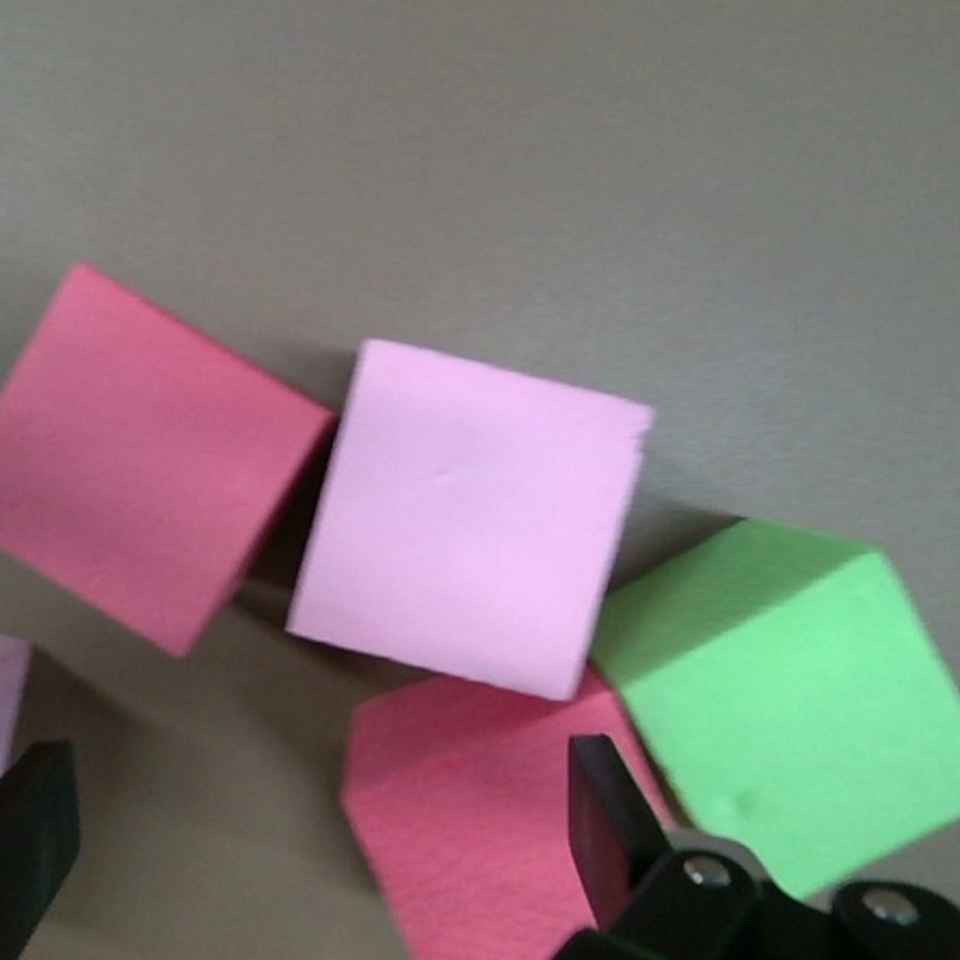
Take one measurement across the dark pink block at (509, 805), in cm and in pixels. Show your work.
Actual size ~ 6.0 cm
Edges: (372, 869), (641, 744)
Size in pixels = sqrt((641 - 372)**2 + (869 - 744)**2) = 297 px
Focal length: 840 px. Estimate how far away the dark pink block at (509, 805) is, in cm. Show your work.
Distance from the camera = focal length * actual size / size in pixels = 840 * 6.0 / 297 = 17.0 cm
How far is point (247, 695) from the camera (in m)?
0.230
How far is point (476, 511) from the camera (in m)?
0.168
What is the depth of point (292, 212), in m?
0.226
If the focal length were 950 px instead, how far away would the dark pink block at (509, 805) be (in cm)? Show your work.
Distance from the camera = focal length * actual size / size in pixels = 950 * 6.0 / 297 = 19.2 cm
